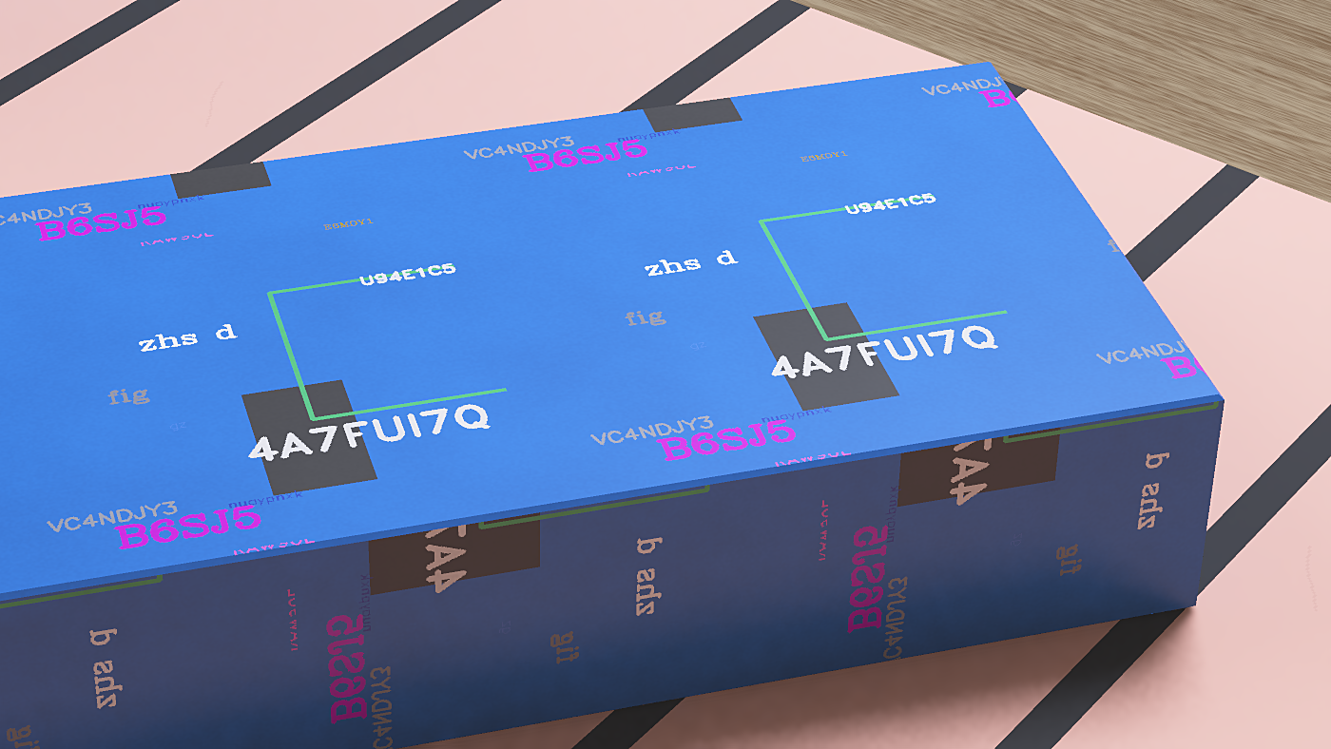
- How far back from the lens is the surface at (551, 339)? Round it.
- 58 cm
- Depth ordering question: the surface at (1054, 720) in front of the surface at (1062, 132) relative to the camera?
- yes
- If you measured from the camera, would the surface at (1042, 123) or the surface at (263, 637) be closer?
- the surface at (263, 637)
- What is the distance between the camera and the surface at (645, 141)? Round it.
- 63 cm
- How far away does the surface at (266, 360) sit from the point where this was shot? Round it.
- 58 cm
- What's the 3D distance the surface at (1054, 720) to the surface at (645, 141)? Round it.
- 13 cm
